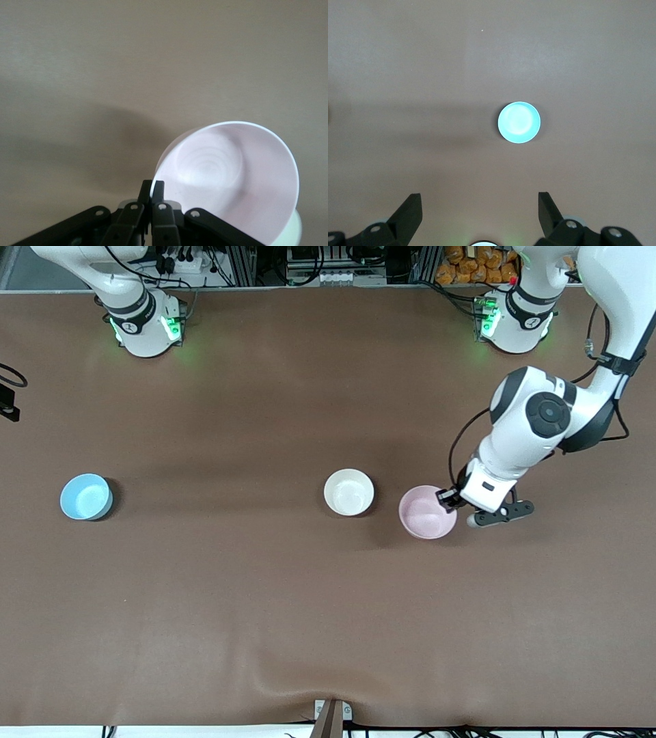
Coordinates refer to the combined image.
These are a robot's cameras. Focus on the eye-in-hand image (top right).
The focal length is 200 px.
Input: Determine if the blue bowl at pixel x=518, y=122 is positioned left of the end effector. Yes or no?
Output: no
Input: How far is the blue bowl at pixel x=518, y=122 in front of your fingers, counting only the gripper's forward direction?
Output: Looks like 0.430 meters.
